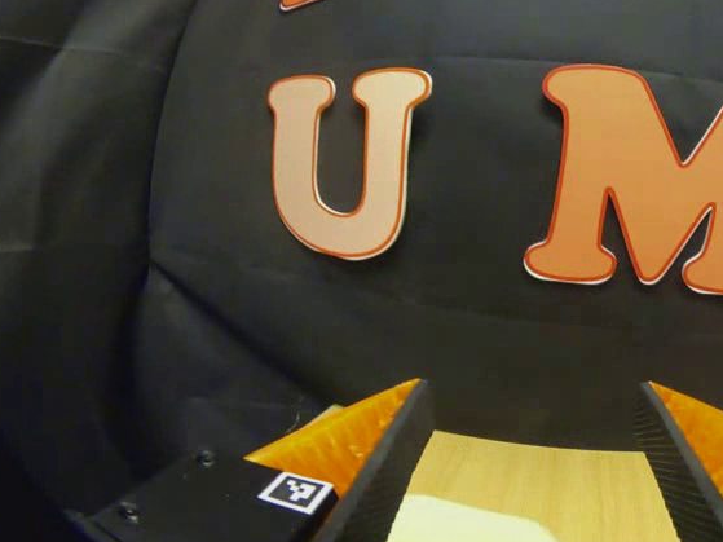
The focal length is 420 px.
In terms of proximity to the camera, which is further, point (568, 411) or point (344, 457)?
point (568, 411)

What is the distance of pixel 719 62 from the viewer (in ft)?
0.808

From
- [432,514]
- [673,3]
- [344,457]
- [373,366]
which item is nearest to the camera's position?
[344,457]

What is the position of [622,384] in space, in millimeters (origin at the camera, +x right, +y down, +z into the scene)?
(291, 167, 404)

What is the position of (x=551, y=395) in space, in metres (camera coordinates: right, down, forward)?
(0.228, 0.190, 0.474)

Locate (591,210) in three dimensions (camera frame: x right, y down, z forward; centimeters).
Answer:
(23.7, -7.1, 37.7)

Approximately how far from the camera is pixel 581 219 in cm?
38.6

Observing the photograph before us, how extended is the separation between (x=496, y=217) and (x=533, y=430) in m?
0.341

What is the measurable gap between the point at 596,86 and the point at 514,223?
0.202 meters

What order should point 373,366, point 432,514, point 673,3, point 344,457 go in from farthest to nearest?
point 373,366 → point 432,514 → point 673,3 → point 344,457

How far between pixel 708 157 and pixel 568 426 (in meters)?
0.423

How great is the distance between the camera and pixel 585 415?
449mm

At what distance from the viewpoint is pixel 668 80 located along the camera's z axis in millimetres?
290

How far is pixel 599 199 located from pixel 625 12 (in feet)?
0.835

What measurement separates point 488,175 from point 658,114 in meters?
0.210

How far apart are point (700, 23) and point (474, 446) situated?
731 millimetres

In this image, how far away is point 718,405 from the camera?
1.073 ft

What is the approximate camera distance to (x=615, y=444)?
433 mm

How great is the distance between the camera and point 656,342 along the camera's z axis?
365 mm

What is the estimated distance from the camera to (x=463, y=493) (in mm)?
484

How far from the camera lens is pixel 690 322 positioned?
13.16 inches

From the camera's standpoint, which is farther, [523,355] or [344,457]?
[523,355]

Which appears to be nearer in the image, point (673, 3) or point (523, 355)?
point (673, 3)
